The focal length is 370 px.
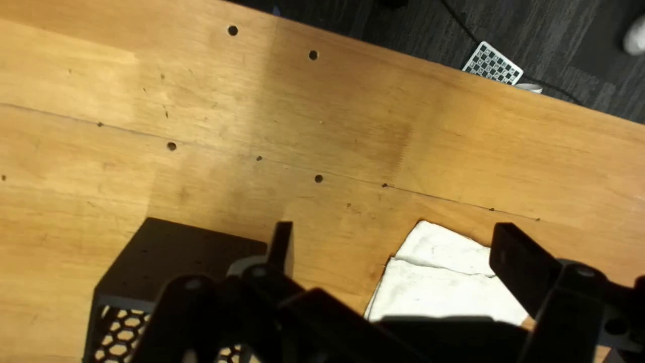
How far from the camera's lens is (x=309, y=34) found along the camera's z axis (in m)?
0.363

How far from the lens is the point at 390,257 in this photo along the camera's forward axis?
46.7 centimetres

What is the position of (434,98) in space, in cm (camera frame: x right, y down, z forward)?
(12.0, -9.3, 40.1)

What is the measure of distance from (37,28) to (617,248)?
71.9 cm

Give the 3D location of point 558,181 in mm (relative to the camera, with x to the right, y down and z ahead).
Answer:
(290, -3, 458)

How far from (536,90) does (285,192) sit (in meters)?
1.283

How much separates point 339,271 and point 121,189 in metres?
0.266

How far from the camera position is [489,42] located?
1.281 metres

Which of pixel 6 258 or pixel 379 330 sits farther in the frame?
pixel 6 258

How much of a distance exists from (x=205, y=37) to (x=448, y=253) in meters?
0.376

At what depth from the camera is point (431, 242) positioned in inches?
18.29

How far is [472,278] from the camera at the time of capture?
19.31 inches

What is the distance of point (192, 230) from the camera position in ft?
1.343

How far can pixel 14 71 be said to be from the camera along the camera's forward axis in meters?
0.342

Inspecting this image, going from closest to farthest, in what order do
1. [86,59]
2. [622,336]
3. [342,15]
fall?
[622,336], [86,59], [342,15]

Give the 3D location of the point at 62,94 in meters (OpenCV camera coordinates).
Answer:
(-0.250, -0.086, 0.353)

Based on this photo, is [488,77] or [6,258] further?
[488,77]

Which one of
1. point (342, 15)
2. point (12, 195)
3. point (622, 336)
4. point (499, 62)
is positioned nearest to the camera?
point (622, 336)

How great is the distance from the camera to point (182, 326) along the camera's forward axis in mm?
89

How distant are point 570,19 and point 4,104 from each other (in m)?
1.576

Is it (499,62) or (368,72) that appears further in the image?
(499,62)

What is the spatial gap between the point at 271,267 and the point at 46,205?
386 millimetres

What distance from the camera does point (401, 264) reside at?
0.470m
